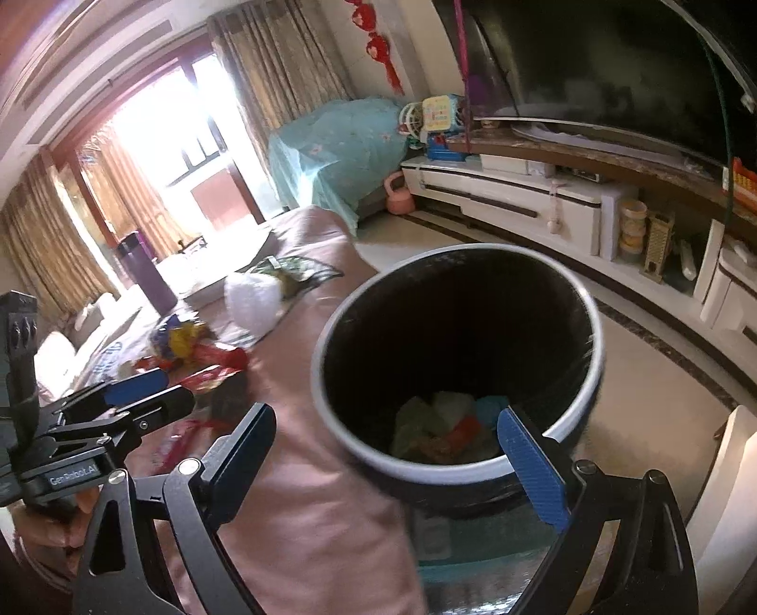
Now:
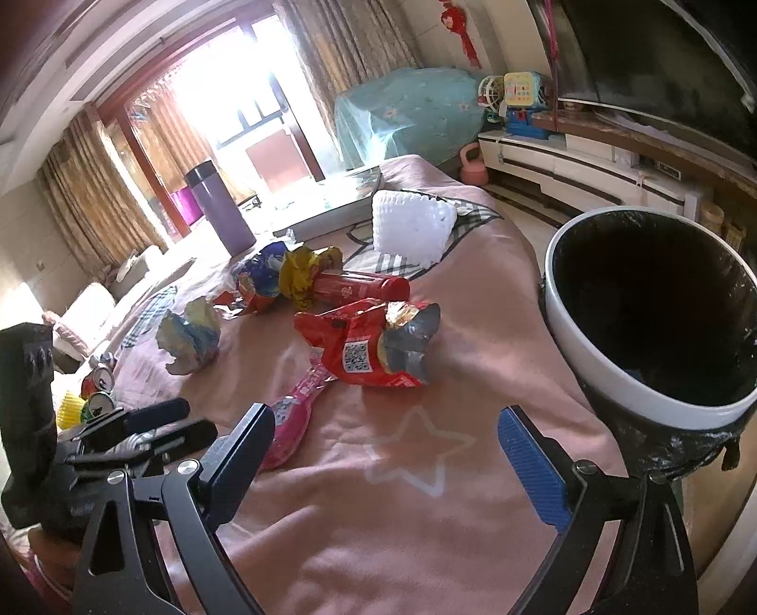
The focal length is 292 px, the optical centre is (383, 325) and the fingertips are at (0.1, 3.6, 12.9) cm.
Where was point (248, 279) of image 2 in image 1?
[157, 347]
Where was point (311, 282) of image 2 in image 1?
[192, 350]
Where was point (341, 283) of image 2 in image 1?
[205, 352]
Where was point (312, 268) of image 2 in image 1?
[192, 339]
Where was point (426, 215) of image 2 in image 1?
[256, 295]
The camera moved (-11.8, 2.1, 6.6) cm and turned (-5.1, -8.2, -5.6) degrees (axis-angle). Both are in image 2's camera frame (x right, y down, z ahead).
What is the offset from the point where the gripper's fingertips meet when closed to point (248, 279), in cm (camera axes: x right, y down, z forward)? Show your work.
In image 1: (157, 347)
Lens distortion: too large to triangulate
Depth ≈ 28.0 cm
Right of the camera ≈ -14.2 cm
Down from the camera ≈ -4.8 cm
From the fingertips = (right, down, depth) − fingertips = (-14.2, -4.8, 28.0) − (0.1, 3.6, 12.9) = (-14.3, -8.4, 15.1) cm
Between the fingers? no
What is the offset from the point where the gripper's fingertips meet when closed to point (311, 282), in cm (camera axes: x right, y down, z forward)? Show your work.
In image 1: (192, 350)
Lens distortion: too large to triangulate
Depth ≈ 25.2 cm
Right of the camera ≈ -6.4 cm
Down from the camera ≈ -3.8 cm
From the fingertips = (right, down, depth) − fingertips = (-6.4, -3.8, 25.2) − (0.1, 3.6, 12.9) = (-6.5, -7.4, 12.3) cm
Between the fingers? no
